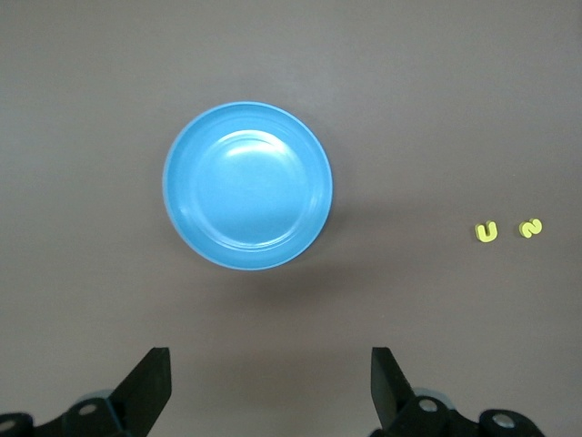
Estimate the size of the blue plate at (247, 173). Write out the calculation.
Physical size ≈ 19.8 cm
Edge pixels: (164, 186), (332, 186)
Size in pixels = 332 - 164 = 168 px
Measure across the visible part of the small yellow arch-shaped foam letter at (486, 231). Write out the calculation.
Physical size ≈ 2.7 cm
Edge pixels: (475, 234), (497, 229)
Size in pixels = √((497 - 475)² + (234 - 229)²) = 23 px
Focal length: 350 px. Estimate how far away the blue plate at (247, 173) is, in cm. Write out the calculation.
Distance = focal length · physical size / size in pixels = 350 · 19.8 / 168 = 41.2 cm
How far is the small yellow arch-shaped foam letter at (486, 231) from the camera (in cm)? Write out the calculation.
Distance = focal length · physical size / size in pixels = 350 · 2.7 / 23 = 41.1 cm
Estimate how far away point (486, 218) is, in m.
0.444
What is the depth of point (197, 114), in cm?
42.1
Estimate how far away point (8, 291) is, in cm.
46.5
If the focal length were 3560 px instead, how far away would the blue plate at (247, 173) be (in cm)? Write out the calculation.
Distance = focal length · physical size / size in pixels = 3560 · 19.8 / 168 = 419.6 cm
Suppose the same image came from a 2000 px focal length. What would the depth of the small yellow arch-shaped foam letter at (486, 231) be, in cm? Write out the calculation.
Distance = focal length · physical size / size in pixels = 2000 · 2.7 / 23 = 234.8 cm
